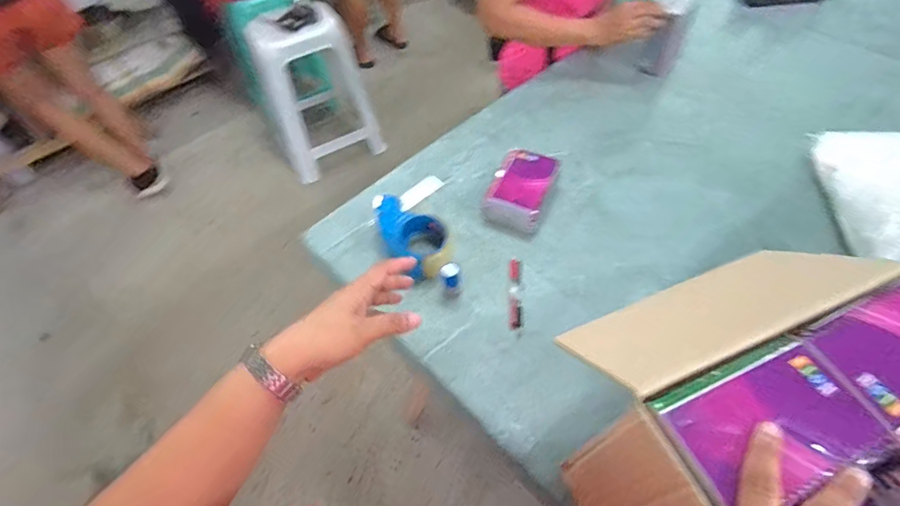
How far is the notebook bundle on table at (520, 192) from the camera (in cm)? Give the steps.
Endpoints: (533, 151), (503, 227)
True size ≈ 14.3 cm
Size in pixels = sqrt((533 - 503)^2 + (227 - 151)^2) = 82 px
Focal length ≈ 450 px
Depth = focal length * true size / size in pixels = 450 * 14.3 / 82 = 78.5 cm
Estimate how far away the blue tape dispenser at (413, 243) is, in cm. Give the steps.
Endpoints: (372, 200), (461, 283)
True size ≈ 20.0 cm
Size in pixels = sqrt((461 - 372)^2 + (283 - 200)^2) = 122 px
Depth = focal length * true size / size in pixels = 450 * 20.0 / 122 = 73.8 cm
